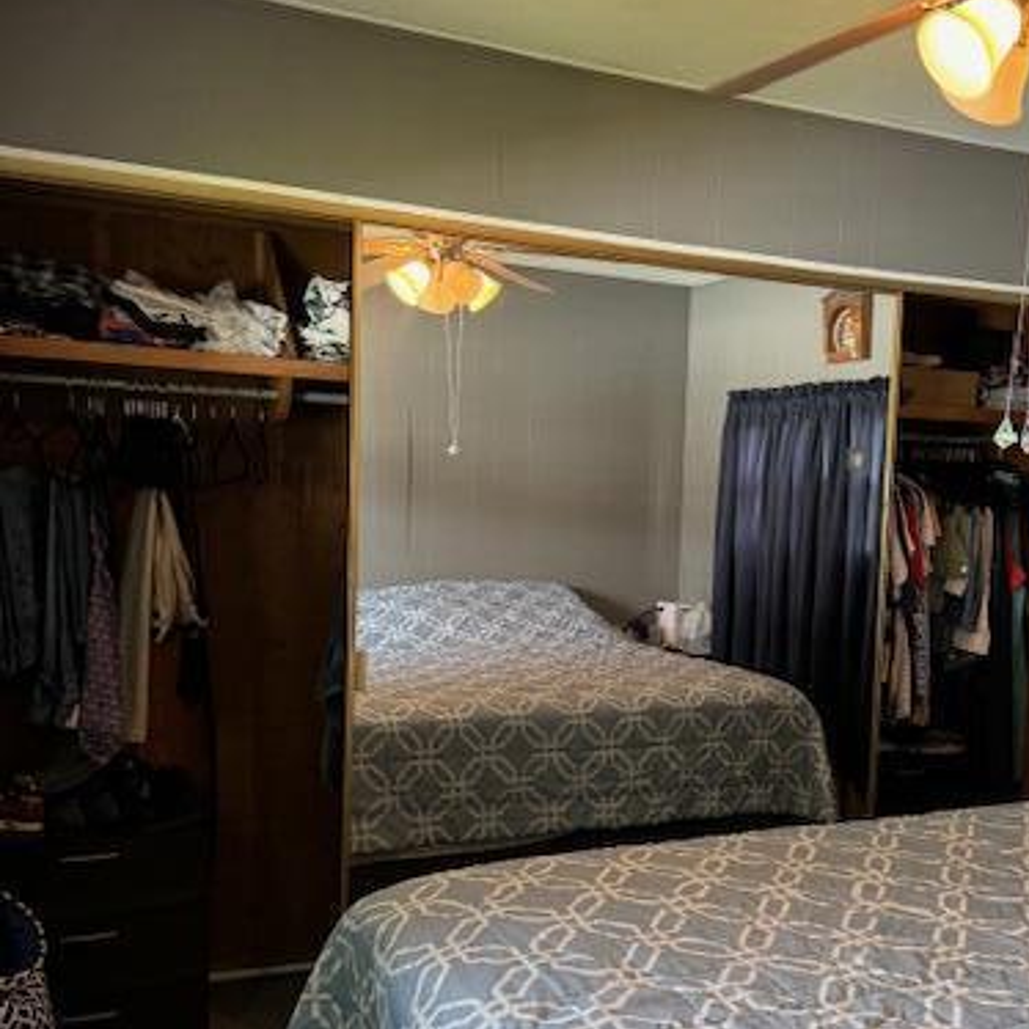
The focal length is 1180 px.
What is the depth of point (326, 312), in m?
2.955
